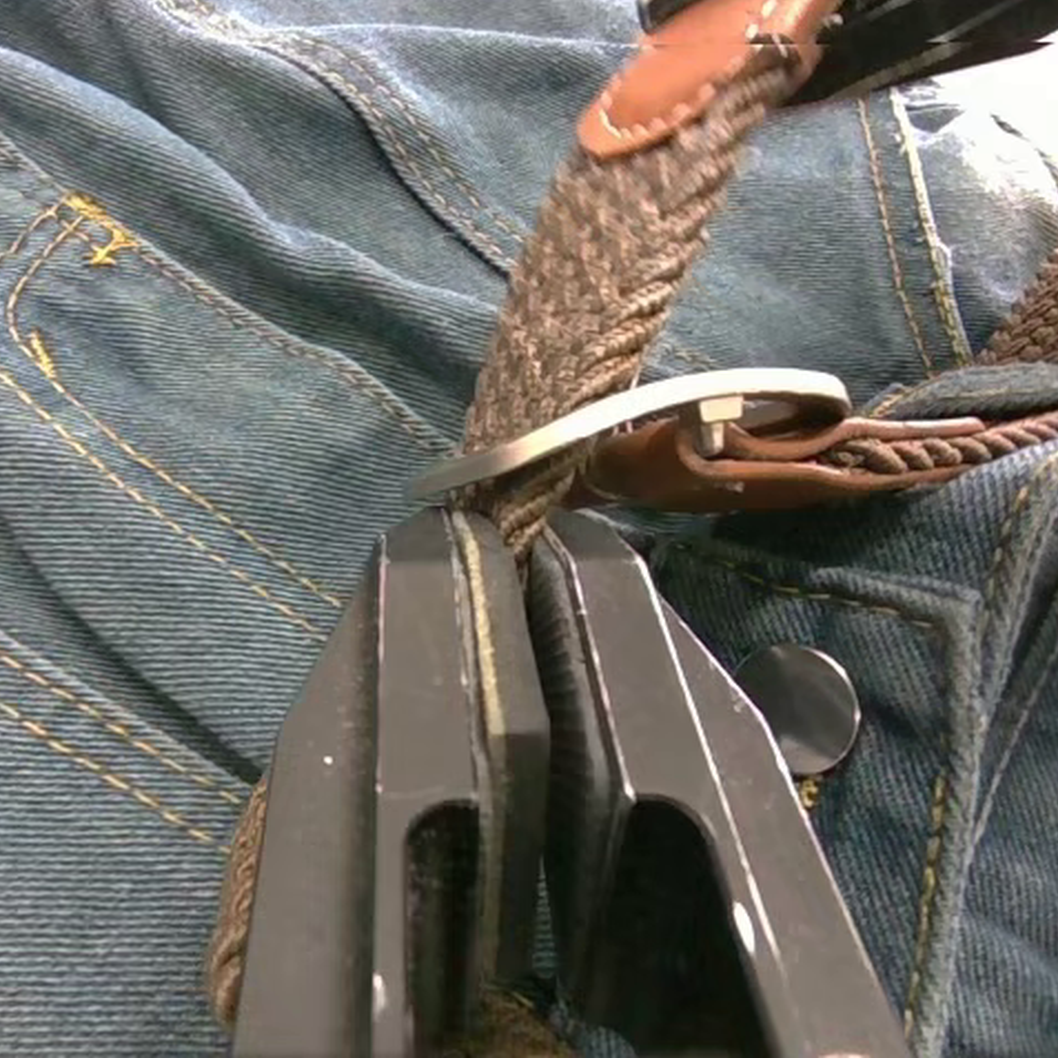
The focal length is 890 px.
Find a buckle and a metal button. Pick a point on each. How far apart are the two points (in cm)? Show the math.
Buckle: pixel (595, 420), depth ≈ 8.1 cm
Metal button: pixel (799, 704), depth ≈ 9.6 cm
Gap in the image plane ≈ 3.9 cm
Depth gap = 9.6 − 8.1 = 1.5 cm
Total distance = √(gap in the image plane² + depth gap²) = √(3.9² + 1.5²) = 4.2 cm
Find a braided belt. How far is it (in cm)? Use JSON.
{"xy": [588, 304], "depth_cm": 8.8}
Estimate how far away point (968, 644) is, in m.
0.094
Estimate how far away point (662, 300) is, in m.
0.085
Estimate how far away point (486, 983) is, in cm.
6.5
